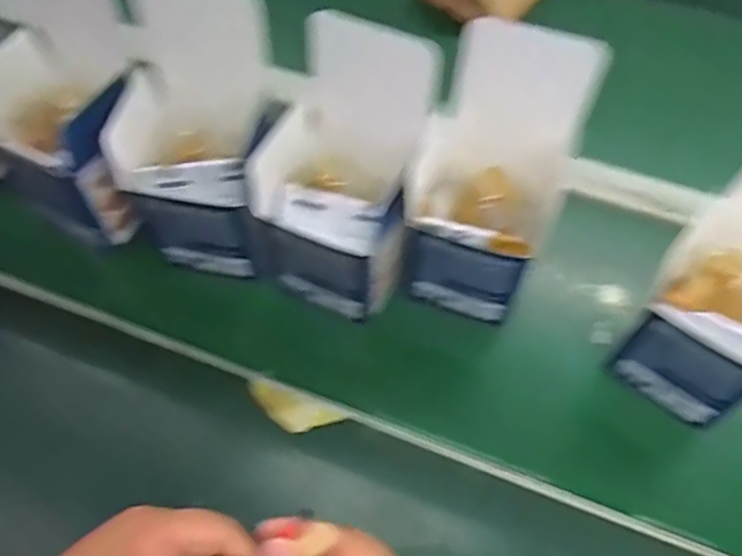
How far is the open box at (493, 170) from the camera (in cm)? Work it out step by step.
Endpoints: (543, 28), (445, 310)
Real size ~ 19.8 cm
Apparent size = sqrt((543 - 445)**2 + (310 - 28)**2) = 299 px
Focal length ~ 630 px
Depth = focal length * real size / apparent size = 630 * 19.8 / 299 = 41.7 cm
